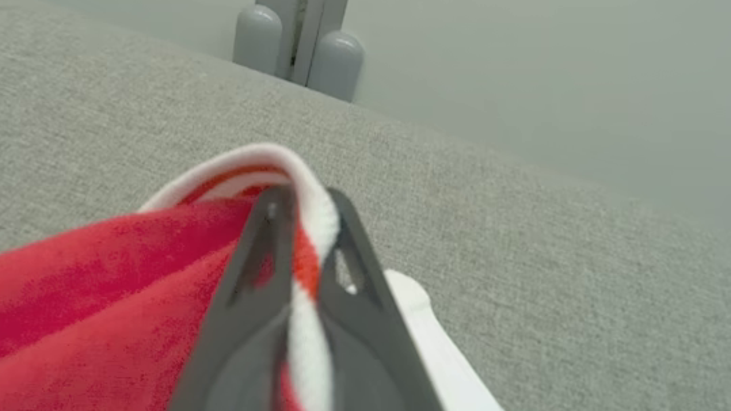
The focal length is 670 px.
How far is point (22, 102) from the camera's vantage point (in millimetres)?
237

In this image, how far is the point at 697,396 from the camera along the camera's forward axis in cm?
20.9

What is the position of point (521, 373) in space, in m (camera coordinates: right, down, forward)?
(0.043, 0.046, 0.198)

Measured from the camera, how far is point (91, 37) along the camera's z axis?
11.12 inches

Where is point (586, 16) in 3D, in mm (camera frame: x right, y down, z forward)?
(158, -137, 494)

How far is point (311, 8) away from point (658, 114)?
279 millimetres

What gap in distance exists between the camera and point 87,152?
224mm

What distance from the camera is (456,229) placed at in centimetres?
24.1

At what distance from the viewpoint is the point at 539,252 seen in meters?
0.244

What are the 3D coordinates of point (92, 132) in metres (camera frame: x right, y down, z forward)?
(-0.100, -0.027, 0.233)

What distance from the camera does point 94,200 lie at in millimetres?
207

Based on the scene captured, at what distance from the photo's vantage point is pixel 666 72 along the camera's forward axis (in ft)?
1.672

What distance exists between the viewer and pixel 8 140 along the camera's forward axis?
219 mm
